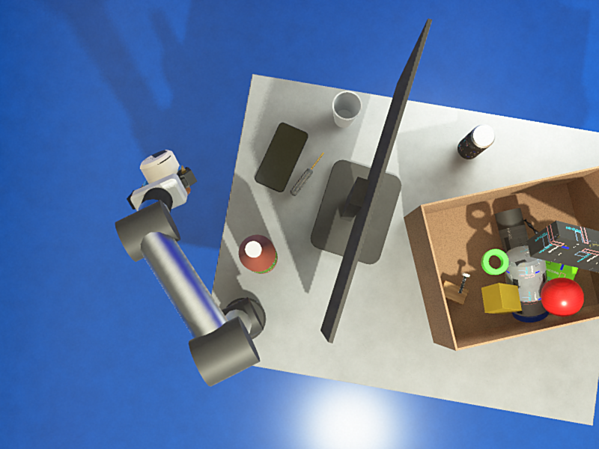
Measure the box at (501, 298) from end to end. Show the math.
True size ≈ 7.7 cm
Opposite edges: (483, 301), (519, 296)
Apparent size = sqrt((519 - 483)^2 + (301 - 296)^2) = 36 px
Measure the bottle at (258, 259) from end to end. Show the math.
True size ≈ 8.0 cm
Opposite edges: (258, 235), (258, 273)
Apparent size = 273 - 235 = 38 px
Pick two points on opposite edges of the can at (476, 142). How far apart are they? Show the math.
True size ≈ 5.1 cm
Opposite edges: (468, 133), (483, 150)
Apparent size = sqrt((483 - 468)^2 + (150 - 133)^2) = 23 px
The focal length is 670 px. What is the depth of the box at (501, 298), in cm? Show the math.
Depth = focal length * true size / apparent size = 670 * 7.7 / 36 = 143.3 cm
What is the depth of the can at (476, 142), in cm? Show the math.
Depth = focal length * true size / apparent size = 670 * 5.1 / 23 = 148.6 cm
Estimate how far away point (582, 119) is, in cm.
230.2
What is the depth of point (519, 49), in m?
2.327
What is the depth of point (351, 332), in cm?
155.0
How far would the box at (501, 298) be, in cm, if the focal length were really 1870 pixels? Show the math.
Depth = focal length * true size / apparent size = 1870 * 7.7 / 36 = 400.0 cm
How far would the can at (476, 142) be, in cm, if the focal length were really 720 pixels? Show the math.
Depth = focal length * true size / apparent size = 720 * 5.1 / 23 = 159.7 cm
